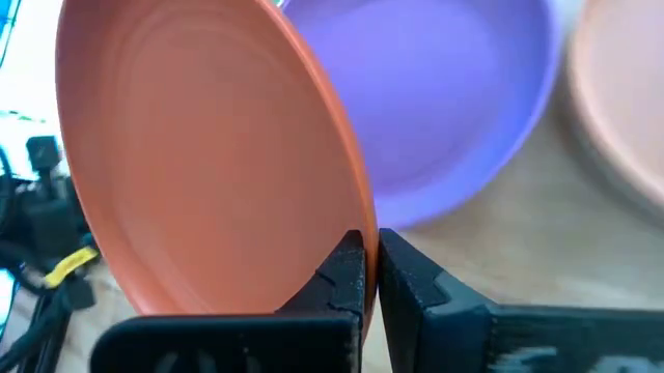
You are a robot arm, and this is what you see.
[INFO] the peach plate at <623, 104> to the purple plate at <446, 93> dist: 3.7 in.
[INFO] Euclidean the surface at <592, 87>–the surface at <236, 287>: 8.1 in.
[INFO] more distant: the peach plate at <623, 104> or the purple plate at <446, 93>: The purple plate.
